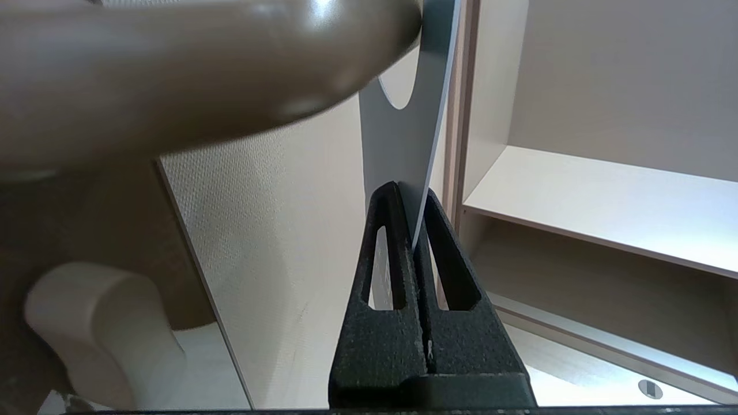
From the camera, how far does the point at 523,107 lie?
3.772 feet

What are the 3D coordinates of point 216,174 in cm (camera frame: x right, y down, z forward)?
(-8.4, -2.1, 20.7)

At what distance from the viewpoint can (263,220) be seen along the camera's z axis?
0.815 ft

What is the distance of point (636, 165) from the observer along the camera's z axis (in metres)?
1.071

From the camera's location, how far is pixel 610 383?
98.0 centimetres

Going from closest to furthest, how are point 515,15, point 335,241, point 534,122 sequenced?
point 335,241, point 515,15, point 534,122

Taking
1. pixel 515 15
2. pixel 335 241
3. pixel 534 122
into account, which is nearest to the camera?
pixel 335 241

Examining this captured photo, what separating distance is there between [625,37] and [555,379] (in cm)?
90.4

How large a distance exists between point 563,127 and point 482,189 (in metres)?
0.309

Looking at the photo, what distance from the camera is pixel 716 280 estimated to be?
108.8 centimetres

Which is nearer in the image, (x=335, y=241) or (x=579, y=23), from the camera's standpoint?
(x=335, y=241)

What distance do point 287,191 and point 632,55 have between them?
1.068m

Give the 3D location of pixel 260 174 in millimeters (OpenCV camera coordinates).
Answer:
(-68, -24, 238)

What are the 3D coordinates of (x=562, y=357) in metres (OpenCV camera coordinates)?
(0.545, 0.405, 1.054)

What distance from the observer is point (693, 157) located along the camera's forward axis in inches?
38.95

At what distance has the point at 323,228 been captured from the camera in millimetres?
309

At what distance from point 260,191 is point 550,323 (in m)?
1.090

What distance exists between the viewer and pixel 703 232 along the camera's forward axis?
0.846 metres

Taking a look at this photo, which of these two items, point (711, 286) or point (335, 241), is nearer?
point (335, 241)

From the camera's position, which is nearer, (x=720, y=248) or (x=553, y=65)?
(x=720, y=248)

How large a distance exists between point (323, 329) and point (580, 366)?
0.979m

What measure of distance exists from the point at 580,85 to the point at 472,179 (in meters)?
0.392

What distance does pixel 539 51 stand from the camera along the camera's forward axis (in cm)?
104.7
